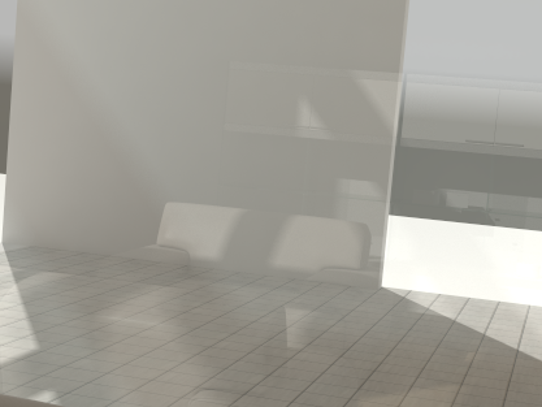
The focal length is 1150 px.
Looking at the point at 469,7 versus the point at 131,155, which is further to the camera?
the point at 131,155

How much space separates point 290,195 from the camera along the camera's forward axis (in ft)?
9.17

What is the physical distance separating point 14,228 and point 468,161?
1175mm

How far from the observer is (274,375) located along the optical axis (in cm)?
283

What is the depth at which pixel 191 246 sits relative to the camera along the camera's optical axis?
2866 mm

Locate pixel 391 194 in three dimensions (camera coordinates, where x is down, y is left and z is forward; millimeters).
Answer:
(-21, -284, 2733)

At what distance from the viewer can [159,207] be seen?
288cm

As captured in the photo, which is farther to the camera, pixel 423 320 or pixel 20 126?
pixel 20 126

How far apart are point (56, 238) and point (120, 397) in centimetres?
44

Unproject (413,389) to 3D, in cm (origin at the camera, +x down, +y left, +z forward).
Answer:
(44, -34, 275)

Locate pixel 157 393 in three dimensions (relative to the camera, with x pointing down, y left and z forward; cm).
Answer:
(48, 29, 291)

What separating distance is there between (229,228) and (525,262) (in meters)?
0.71

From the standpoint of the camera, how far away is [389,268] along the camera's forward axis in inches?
108

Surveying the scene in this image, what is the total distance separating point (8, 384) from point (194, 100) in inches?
35.6

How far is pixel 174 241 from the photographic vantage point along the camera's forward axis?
2.88m

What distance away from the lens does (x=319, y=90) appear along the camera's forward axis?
9.07ft

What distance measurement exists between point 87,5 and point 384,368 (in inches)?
45.8

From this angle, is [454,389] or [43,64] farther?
[43,64]

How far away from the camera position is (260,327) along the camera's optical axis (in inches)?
111

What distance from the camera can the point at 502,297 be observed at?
2681 mm

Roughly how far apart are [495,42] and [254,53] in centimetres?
57
